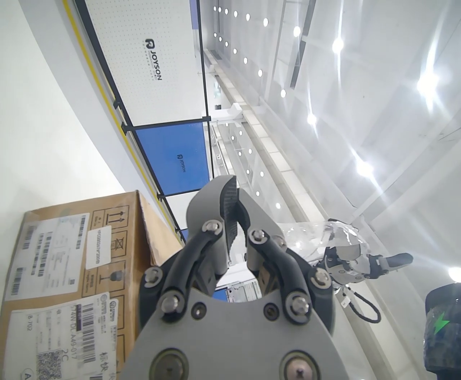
the cardboard box at (72, 273) vs the blue panel at (172, 158) nearer:
cardboard box
distance the cardboard box at (72, 273) to the blue panel at (172, 158) (meters):
2.78
the blue panel at (172, 158) physical width (meters):
0.94
